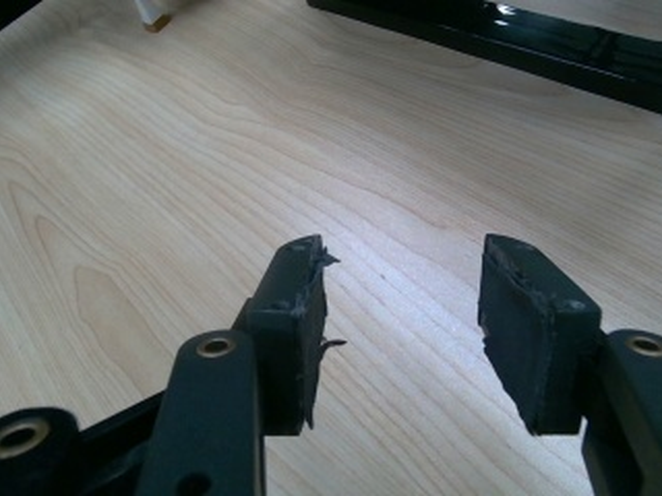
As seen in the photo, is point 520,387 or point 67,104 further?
point 67,104

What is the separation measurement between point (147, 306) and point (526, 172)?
0.615 feet

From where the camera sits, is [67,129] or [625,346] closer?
[625,346]

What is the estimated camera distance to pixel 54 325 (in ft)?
0.776

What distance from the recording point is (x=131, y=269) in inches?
9.39

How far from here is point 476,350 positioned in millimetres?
163

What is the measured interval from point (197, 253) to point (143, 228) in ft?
0.140

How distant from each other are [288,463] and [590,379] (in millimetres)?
126

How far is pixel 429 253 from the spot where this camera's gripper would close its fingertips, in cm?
8.2

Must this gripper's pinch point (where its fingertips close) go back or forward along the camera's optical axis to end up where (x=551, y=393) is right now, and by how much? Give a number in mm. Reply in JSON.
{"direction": "back", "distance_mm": 39}

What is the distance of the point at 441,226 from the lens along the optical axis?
194 mm

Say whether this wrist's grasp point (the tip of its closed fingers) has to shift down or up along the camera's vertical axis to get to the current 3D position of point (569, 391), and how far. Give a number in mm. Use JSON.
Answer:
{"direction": "down", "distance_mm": 18}

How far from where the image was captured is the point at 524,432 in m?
0.145

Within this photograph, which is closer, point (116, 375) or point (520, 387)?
point (520, 387)

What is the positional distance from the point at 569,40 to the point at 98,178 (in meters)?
0.275

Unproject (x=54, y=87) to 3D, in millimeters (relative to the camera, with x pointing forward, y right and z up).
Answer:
(358, -209, 122)

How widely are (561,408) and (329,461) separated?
108mm

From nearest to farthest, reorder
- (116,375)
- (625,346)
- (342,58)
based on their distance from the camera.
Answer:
(625,346) < (116,375) < (342,58)

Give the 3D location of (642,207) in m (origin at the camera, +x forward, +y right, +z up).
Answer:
(0.169, 0.124, 0.016)

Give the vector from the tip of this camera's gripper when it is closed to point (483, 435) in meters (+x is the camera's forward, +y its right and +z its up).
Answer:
(0.038, 0.034, -0.057)

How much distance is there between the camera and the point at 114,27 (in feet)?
1.240

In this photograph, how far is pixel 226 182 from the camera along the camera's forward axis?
24.9cm

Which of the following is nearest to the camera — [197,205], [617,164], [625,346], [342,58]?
[625,346]

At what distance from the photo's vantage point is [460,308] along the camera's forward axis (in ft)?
0.567

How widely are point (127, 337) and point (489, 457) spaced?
0.547ft

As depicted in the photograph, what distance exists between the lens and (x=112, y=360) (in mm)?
214

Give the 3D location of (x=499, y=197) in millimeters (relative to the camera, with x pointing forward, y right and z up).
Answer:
(191, 74, 22)
